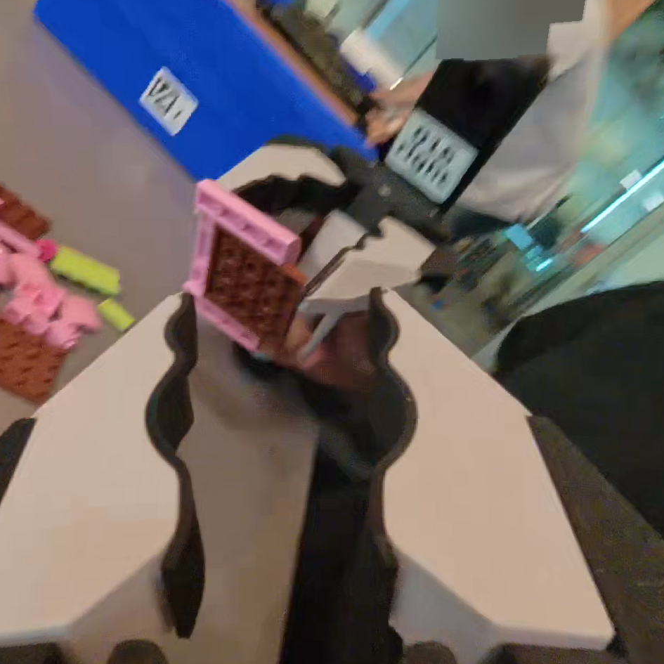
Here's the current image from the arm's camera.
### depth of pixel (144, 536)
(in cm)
7.0

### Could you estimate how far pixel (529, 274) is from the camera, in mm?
5019

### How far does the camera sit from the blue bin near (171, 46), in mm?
436

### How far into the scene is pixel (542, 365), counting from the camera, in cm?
32.7

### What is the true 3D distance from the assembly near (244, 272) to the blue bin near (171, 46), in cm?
35.1

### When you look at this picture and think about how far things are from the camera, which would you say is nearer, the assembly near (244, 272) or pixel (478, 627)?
pixel (478, 627)

